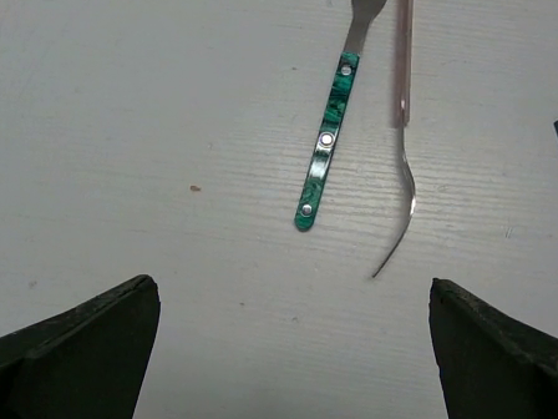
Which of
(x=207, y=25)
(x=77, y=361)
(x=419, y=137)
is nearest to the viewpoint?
(x=77, y=361)

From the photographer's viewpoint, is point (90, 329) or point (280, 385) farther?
point (280, 385)

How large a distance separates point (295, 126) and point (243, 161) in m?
0.040

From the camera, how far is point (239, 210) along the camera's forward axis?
313mm

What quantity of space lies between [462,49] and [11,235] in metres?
0.317

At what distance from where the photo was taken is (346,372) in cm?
29.1

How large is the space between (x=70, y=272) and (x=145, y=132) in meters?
0.102

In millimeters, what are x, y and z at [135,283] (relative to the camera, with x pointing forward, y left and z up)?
(137, 40, -21)

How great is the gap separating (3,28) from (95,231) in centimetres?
15.8

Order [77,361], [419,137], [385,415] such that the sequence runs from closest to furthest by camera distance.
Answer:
1. [77,361]
2. [385,415]
3. [419,137]

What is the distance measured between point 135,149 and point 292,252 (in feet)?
0.404

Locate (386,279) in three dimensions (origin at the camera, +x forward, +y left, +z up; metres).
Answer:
(0.297, -0.067, -0.044)

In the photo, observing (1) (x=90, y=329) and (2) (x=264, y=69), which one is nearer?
(1) (x=90, y=329)

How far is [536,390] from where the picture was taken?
73 millimetres

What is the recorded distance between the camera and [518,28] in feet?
1.032

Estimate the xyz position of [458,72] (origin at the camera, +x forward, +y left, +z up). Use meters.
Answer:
(0.314, -0.117, 0.088)

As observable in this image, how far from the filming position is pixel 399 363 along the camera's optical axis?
0.289 metres

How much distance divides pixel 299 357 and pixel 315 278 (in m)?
0.049

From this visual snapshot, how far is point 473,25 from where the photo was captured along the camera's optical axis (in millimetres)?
318

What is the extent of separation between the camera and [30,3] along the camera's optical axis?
0.351 metres

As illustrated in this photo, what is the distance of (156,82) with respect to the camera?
332 mm

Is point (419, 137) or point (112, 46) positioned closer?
point (419, 137)

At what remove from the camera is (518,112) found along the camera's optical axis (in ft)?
1.003
